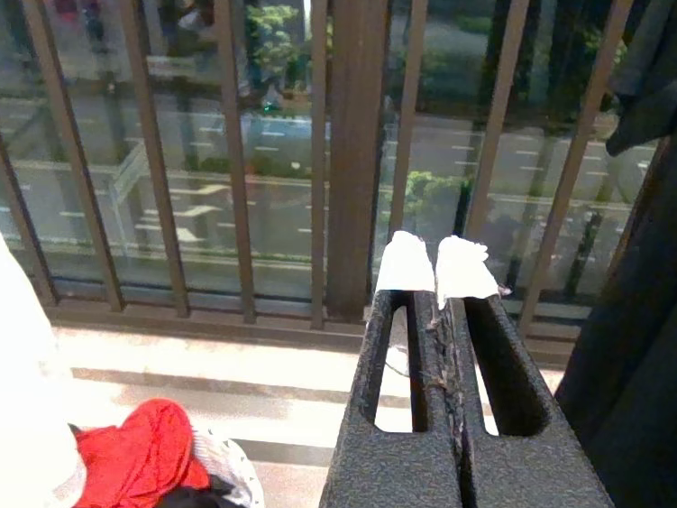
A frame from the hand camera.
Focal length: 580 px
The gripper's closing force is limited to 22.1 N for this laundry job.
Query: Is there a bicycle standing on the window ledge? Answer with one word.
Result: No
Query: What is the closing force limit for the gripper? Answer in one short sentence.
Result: The closing force limit is 22.1 N.
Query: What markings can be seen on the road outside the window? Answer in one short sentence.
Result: The road has white painted lane lines and arrows.
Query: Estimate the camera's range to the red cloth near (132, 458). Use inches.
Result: ~33.6 inches
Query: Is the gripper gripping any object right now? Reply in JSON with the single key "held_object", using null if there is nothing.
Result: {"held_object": null}
